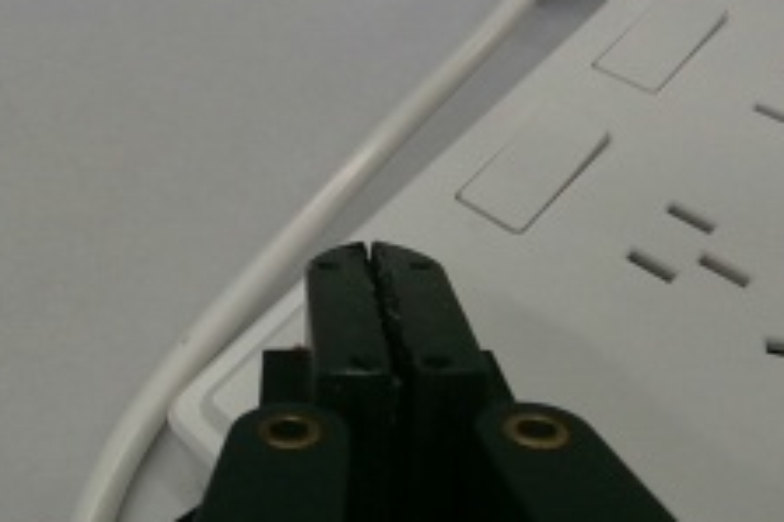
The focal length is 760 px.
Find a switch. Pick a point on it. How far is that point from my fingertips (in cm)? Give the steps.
Where the fingertips would meet: at (363, 299), depth: about 11.2 cm
Switch: at (533, 176), depth: about 13.5 cm
Forward = object depth - fingertip depth = 13.5 - 11.2 = 2.3 cm
Right of the fingertips: about 3.2 cm
Down from the fingertips: about -2.0 cm
Straight-line distance = sqrt(forward^2 + right^2 + down^2) = sqrt(2.3^2 + 3.2^2 + (-2.0)^2) = 4.4 cm
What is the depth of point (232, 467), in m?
0.065
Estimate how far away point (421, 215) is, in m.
0.133
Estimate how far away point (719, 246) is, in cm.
12.3
